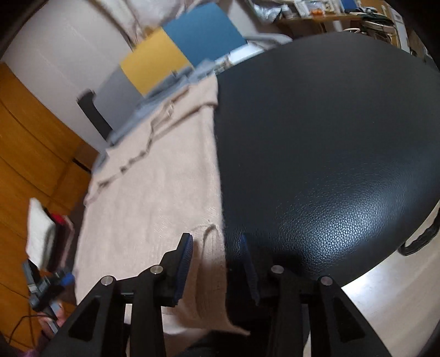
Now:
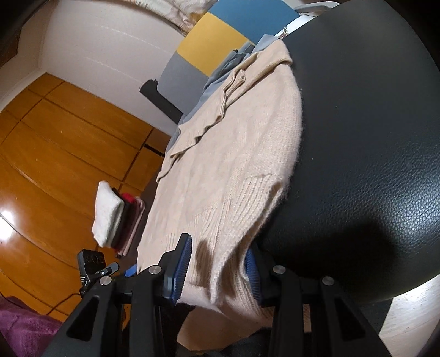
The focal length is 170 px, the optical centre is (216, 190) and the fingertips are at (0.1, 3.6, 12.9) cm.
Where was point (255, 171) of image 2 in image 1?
[172, 218]
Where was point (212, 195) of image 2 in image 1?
[137, 232]
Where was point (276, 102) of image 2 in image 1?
[192, 151]
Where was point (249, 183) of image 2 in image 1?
[169, 229]
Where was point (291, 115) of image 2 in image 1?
[204, 169]
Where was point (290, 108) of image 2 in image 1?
[204, 161]
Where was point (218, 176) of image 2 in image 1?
[140, 215]
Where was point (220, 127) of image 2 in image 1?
[143, 163]
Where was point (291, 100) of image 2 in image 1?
[205, 152]
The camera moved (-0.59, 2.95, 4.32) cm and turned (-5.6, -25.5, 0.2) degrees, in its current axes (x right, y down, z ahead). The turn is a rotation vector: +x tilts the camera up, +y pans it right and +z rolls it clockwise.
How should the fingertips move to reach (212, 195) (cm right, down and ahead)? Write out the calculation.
Same point in image 1: (137, 232)
Lens distortion: too large to triangulate
Estimated depth ≈ 18.2 cm
Right of the camera = (x - centre x) × depth / focal length = (212 - 216) × 18.2 / 170 = -0.4 cm
Down from the camera = (y - centre y) × depth / focal length = (195 - 190) × 18.2 / 170 = 0.5 cm
From the fingertips = (right, down, depth) - fingertips = (-0.4, 0.5, 18.2) - (0.1, 3.6, 12.9) = (-0.5, -3.1, 5.3) cm
Would closing now pinch that exact spot? no
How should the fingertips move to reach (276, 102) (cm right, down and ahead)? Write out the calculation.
Same point in image 1: (192, 151)
Lens distortion: too large to triangulate
Estimated depth ≈ 15.8 cm
Right of the camera ≈ 6.5 cm
Down from the camera ≈ -9.6 cm
From the fingertips = (right, down, depth) - fingertips = (6.5, -9.6, 15.8) - (0.1, 3.6, 12.9) = (6.4, -13.2, 2.9) cm
Would closing now pinch that exact spot? no
